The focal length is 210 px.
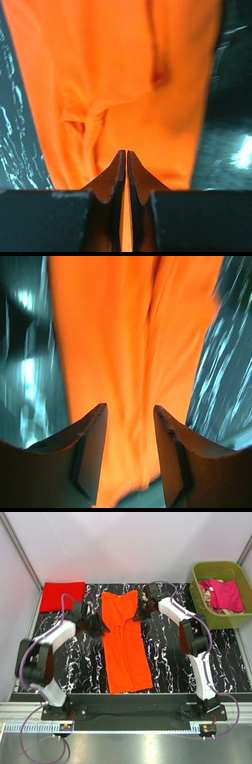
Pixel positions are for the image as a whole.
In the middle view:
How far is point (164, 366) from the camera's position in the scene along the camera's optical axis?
0.906ft

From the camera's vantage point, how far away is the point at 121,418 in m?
0.264

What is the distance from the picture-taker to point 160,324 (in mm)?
234

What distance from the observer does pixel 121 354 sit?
0.723ft

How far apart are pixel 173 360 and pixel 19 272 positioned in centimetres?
19.9

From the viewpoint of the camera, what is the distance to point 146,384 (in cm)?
26.7

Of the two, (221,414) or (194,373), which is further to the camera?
(221,414)

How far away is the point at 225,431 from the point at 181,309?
0.410 metres

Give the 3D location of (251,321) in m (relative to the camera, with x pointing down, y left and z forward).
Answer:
(-0.113, -0.236, 0.375)

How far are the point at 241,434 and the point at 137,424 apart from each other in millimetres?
499

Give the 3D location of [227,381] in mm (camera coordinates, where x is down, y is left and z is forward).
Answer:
(-2, -210, 416)

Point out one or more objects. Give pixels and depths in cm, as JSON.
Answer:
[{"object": "orange cloth", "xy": [121, 334], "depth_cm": 21.0}]

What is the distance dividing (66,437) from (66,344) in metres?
0.121

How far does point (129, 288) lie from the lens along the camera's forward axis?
7.63 inches

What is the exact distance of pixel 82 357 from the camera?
20.0cm

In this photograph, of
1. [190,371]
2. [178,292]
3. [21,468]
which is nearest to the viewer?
[21,468]

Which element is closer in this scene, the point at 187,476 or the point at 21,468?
the point at 21,468

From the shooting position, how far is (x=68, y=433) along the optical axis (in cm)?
9.0
